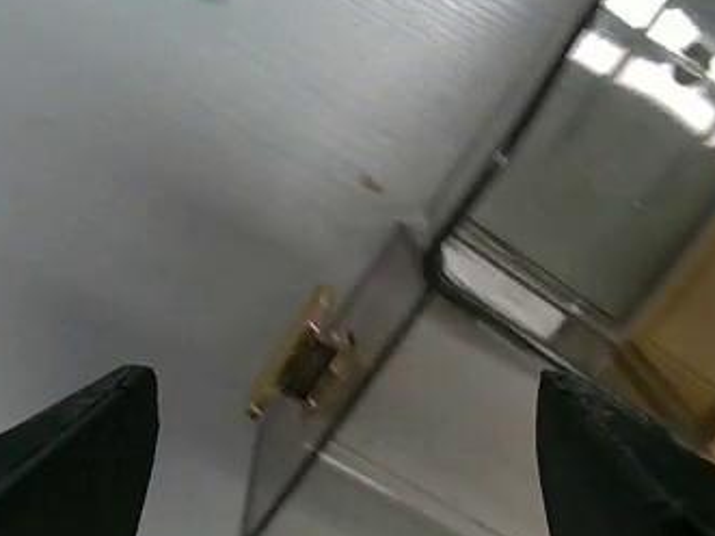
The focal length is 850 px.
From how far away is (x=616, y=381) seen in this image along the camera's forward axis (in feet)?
0.737

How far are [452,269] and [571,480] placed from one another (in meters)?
0.130

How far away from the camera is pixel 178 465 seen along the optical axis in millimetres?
263

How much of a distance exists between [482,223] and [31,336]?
13.6 cm

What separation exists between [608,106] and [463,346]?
81mm

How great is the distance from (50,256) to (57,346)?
2.8cm

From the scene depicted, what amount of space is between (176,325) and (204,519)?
66 mm

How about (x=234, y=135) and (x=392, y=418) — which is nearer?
(x=234, y=135)

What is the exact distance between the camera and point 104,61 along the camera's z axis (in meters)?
0.230

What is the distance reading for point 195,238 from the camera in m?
0.244

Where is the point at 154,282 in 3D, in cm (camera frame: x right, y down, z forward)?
(-5.9, 0.4, 24.7)

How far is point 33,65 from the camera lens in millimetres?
230

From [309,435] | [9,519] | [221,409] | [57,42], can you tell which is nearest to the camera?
[9,519]

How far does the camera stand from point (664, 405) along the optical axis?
0.204 m

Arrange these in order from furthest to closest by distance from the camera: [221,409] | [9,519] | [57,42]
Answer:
[221,409], [57,42], [9,519]

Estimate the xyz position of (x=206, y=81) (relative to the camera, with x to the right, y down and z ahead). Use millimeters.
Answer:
(-41, -51, 232)

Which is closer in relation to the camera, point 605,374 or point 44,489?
point 44,489

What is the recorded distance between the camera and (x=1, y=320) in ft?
0.813

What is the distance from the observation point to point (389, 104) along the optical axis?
0.775ft

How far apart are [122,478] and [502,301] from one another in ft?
0.473

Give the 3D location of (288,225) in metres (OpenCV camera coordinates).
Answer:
(-0.020, -0.012, 0.244)

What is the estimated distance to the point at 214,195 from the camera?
241mm

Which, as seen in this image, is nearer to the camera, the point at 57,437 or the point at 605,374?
the point at 57,437
